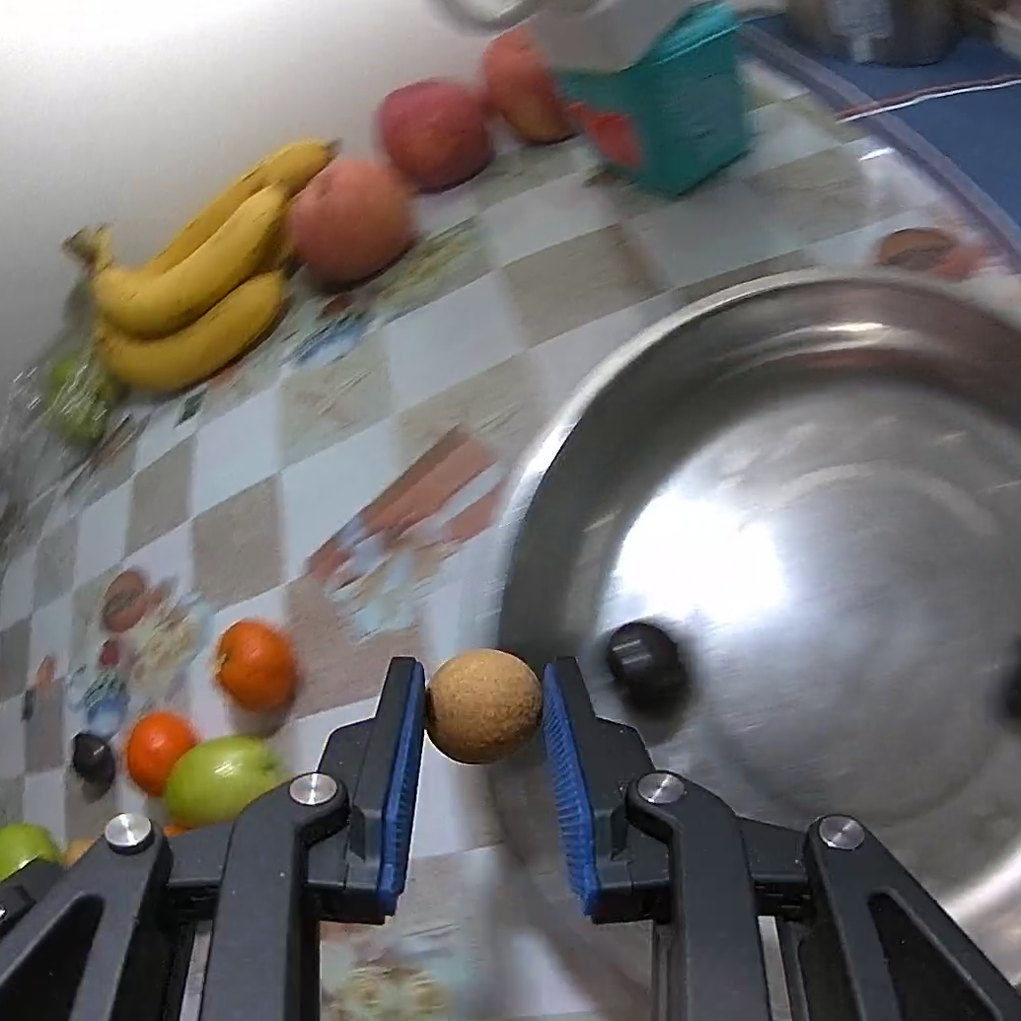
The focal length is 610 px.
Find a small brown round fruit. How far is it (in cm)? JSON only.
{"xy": [481, 712], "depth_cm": 12.2}
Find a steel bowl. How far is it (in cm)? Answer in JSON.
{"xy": [849, 485], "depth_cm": 17.2}
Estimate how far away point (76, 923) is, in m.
0.048
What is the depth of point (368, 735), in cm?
9.5
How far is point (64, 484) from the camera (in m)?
0.419
